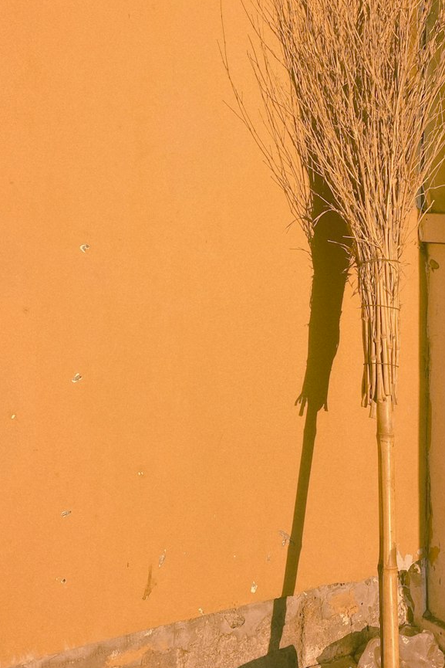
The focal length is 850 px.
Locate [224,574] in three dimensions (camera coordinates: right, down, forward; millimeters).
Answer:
(7, 764, 2829)

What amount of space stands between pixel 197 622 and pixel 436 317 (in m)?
1.31

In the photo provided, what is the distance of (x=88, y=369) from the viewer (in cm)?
254

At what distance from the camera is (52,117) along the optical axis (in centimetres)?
240

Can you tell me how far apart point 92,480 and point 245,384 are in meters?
0.58

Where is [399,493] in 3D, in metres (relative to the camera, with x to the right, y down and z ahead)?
(0.64, 0.57, 3.12)

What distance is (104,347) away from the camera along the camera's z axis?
256cm

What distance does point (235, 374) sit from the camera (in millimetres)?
2780

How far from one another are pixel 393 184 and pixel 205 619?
1496 mm

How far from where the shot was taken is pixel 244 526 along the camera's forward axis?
9.32ft

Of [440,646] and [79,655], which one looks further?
[440,646]

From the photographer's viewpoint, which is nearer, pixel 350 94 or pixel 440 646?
pixel 350 94

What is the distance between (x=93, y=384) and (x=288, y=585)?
1.00m

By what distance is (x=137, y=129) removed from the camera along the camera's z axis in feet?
8.31

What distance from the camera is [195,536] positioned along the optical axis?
9.05ft

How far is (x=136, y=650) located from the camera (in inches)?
107

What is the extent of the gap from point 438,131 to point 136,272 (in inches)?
44.2

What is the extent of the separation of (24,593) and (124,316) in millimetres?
828

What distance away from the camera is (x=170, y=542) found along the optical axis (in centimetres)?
272

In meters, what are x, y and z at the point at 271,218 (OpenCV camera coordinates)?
(0.16, -0.38, 2.78)
